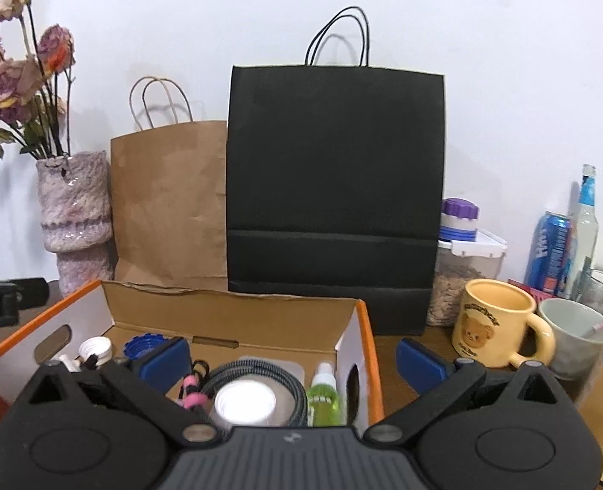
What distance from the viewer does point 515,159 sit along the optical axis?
1.419 feet

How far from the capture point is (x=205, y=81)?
0.43 m

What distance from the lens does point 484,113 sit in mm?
418

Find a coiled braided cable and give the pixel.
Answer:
(288,388)

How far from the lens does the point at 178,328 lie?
0.36 m

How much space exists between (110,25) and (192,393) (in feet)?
2.04

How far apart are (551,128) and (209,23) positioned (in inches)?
23.96

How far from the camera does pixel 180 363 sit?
0.365ft

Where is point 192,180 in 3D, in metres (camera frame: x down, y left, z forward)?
(-0.090, 0.149, 0.411)

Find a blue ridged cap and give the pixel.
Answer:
[140,345]

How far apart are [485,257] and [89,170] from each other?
57.5 centimetres

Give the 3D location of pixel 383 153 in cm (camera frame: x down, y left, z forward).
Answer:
(-10.4, -9.2, 34.0)

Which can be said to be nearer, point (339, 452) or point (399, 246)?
point (339, 452)

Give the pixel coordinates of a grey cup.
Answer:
[572, 333]

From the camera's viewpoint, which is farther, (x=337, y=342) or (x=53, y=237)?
(x=53, y=237)

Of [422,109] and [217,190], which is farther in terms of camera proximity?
[217,190]

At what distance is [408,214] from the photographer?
353mm

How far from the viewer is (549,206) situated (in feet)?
1.46

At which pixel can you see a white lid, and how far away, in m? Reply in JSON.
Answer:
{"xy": [244, 403], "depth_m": 0.196}

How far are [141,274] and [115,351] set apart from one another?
0.509ft

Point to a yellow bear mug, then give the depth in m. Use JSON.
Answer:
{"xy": [496, 320], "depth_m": 0.295}

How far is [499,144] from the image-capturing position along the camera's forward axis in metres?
0.43

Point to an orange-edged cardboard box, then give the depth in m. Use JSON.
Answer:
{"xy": [229, 298], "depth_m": 0.343}
